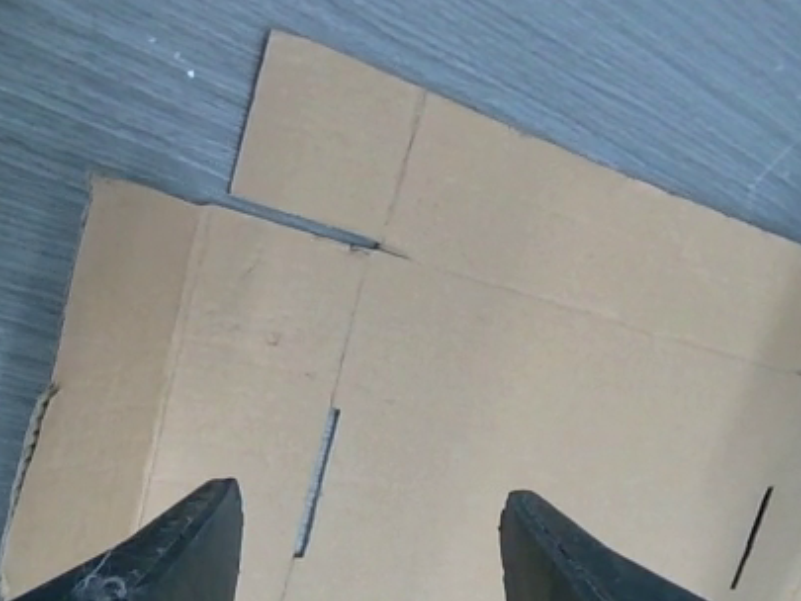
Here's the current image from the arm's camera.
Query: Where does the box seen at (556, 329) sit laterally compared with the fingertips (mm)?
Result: 79 millimeters right, approximately.
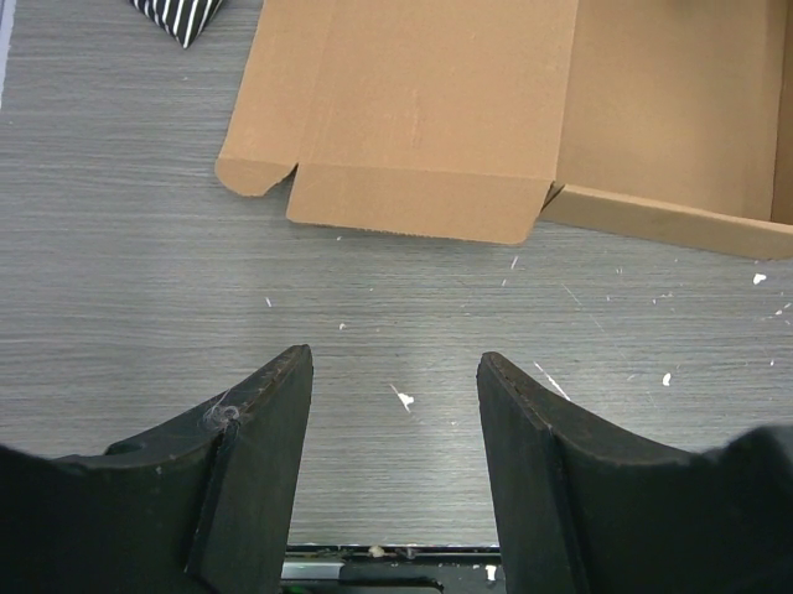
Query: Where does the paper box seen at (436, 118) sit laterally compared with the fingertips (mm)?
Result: 27 millimeters right, approximately.
